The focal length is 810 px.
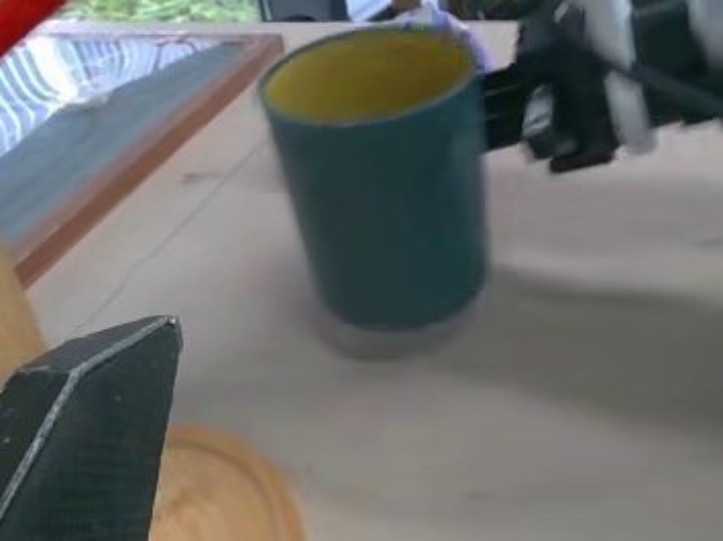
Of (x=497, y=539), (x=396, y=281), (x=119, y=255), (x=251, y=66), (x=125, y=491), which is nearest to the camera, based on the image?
(x=125, y=491)

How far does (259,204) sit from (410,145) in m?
0.186

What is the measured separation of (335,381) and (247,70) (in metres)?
0.347

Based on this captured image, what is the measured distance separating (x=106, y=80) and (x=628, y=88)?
1.458 feet

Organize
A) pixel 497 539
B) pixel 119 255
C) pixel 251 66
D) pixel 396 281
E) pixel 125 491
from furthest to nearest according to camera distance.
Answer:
pixel 251 66 → pixel 119 255 → pixel 396 281 → pixel 497 539 → pixel 125 491

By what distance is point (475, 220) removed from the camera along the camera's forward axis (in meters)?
0.322

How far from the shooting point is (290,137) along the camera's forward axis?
284mm

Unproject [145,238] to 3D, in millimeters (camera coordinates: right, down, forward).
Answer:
(-116, -17, 439)

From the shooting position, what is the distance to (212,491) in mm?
262

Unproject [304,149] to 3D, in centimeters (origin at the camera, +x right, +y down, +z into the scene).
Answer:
(-2.0, -4.2, 28.4)

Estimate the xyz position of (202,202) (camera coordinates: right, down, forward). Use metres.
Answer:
(-0.091, -0.039, 0.466)

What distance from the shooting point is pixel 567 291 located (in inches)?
13.06

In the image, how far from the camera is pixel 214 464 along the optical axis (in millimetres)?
273

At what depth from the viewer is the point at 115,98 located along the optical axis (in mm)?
585

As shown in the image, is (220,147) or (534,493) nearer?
(534,493)

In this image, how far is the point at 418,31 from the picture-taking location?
315 mm

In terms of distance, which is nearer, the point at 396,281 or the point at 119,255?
the point at 396,281

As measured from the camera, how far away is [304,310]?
35.6 cm

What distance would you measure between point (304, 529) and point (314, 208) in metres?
0.115

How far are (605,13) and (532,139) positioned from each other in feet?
0.169

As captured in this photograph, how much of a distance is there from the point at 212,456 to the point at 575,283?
163 mm

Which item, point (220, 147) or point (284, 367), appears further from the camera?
point (220, 147)

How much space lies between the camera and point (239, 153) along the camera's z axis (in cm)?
51.0
